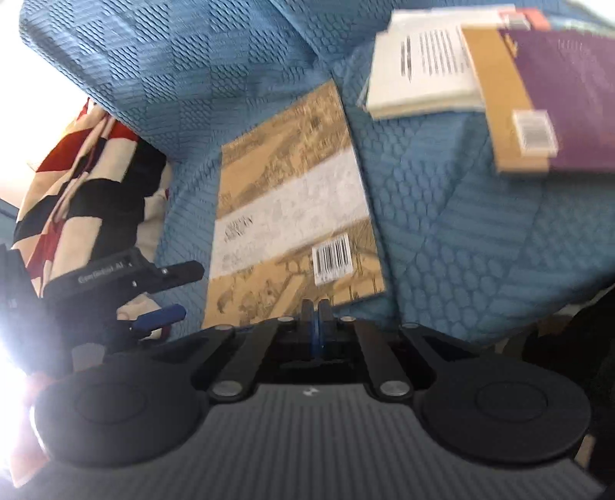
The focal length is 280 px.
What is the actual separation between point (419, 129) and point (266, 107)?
0.259 metres

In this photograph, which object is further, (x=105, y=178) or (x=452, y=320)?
(x=105, y=178)

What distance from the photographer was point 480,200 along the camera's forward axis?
0.180 meters

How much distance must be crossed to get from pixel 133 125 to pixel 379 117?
0.431 m

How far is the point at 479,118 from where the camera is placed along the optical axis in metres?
0.198

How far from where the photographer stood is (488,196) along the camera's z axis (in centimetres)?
17.6

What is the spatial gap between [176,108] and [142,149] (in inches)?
5.55

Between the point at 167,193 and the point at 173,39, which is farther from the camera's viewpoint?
the point at 167,193

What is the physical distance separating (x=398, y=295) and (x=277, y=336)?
0.127 metres

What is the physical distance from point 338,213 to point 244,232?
10.8cm

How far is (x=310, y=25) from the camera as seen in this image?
29.4 centimetres

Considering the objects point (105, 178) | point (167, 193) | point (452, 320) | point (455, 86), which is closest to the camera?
point (452, 320)

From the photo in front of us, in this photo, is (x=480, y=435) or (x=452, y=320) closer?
(x=480, y=435)

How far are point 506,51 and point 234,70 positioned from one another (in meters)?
0.370

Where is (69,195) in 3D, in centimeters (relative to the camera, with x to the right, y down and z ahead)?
(-47.5, -8.9, 40.2)

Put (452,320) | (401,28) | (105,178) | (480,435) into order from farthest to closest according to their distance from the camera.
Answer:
(105,178)
(401,28)
(452,320)
(480,435)

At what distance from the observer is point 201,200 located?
41.8cm

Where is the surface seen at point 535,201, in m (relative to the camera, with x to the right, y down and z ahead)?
(0.157, -0.028, 0.152)

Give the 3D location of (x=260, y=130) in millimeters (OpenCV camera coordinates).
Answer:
(-73, -158, 379)

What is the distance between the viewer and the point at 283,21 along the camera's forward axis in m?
0.284

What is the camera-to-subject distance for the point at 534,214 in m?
0.150

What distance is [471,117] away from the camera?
204mm

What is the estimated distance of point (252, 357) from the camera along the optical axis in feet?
0.232
